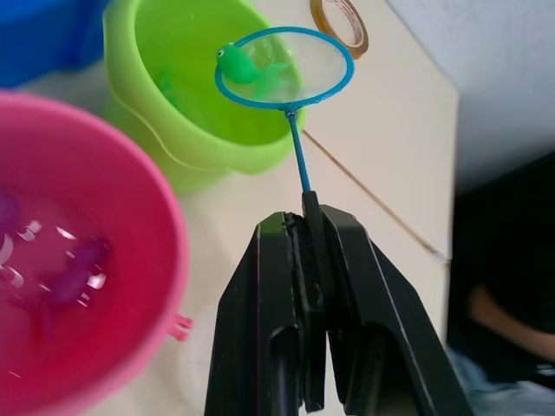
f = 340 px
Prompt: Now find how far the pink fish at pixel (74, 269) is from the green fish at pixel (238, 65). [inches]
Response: 5.3 inches

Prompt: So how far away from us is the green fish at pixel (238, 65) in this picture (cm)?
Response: 17.6 centimeters

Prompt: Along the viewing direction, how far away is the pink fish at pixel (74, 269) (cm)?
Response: 17.3 centimeters

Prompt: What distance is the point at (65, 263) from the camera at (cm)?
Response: 17.3 centimeters

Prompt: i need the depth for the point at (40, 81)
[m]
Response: 0.205 meters

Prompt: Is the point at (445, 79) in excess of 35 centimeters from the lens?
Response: Yes

